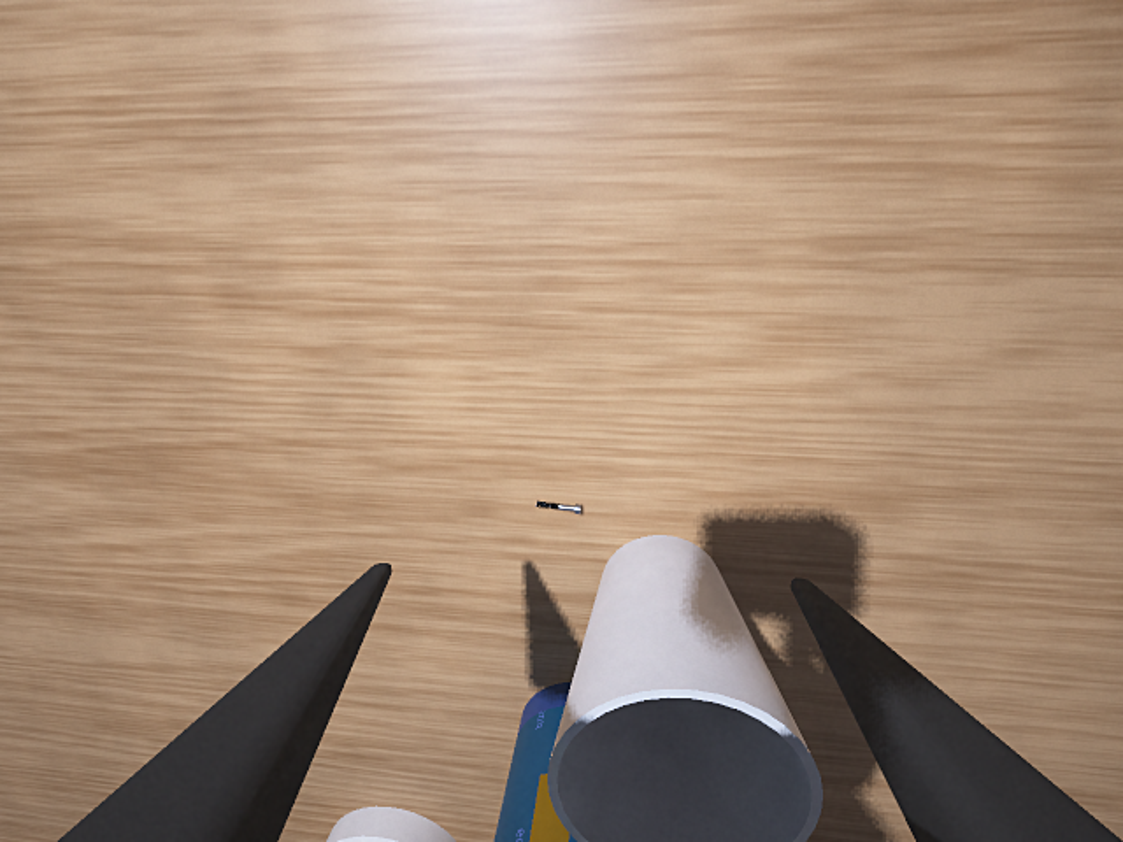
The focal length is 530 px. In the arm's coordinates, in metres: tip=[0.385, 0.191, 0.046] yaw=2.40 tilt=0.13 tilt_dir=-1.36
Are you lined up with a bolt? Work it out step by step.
Bolt: at (560, 507)
Going straight down, the gripper lands at: (604, 452)
Error right in the picture ≈ -0.017 m
Error up in the picture ≈ -0.027 m
Picture right, in the arm's axes = (cos(yaw), sin(yaw)) = (cos(2.40), sin(2.40)) = (-0.737, 0.675)
Picture up, in the arm's axes = (-sin(yaw), cos(yaw)) = (-0.675, -0.737)
Move = error right × picture right + error up × picture up = -0.017 × (-0.737, 0.675) + (-0.027) × (-0.675, -0.737) = (0.031, 0.008) m
Target = tip + move = (0.385, 0.191) + (0.031, 0.008) = (0.416, 0.199) m
Length of the move = √(0.031² + 0.008²) = 0.032 m
Lined up (within 0.02 m)? 0.032 ≥ 0.02, so no
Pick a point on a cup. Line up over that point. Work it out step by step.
Cup: at (676, 742)
Going straight down, the gripper lands at: (604, 452)
Error right in the picture ≈ 0.036 m
Error up in the picture ≈ -0.096 m
Picture right, in the arm's axes = (cos(yaw), sin(yaw)) = (cos(2.40), sin(2.40)) = (-0.737, 0.675)
Picture up, in the arm's axes = (-sin(yaw), cos(yaw)) = (-0.675, -0.737)
Move = error right × picture right + error up × picture up = 0.036 × (-0.737, 0.675) + (-0.096) × (-0.675, -0.737) = (0.038, 0.095) m
Target = tip + move = (0.385, 0.191) + (0.038, 0.095) = (0.423, 0.286) m
Length of the move = √(0.038² + 0.095²) = 0.102 m
Already lined up (within 0.02 m)? 0.102 ≥ 0.02, so no
